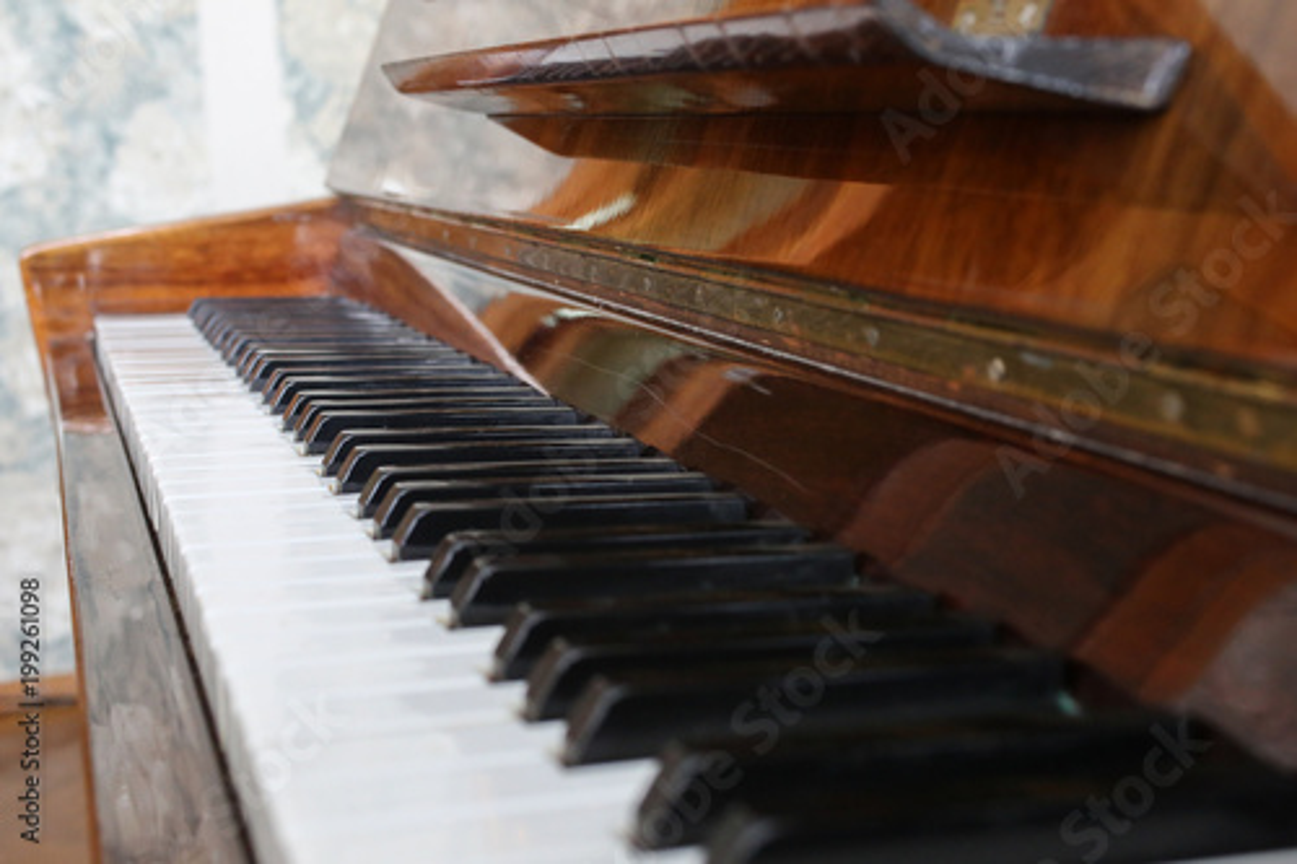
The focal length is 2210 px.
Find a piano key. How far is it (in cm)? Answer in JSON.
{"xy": [872, 764], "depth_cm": 34.8}
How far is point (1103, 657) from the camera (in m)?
0.372
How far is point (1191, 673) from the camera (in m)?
0.362
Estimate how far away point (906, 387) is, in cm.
42.7
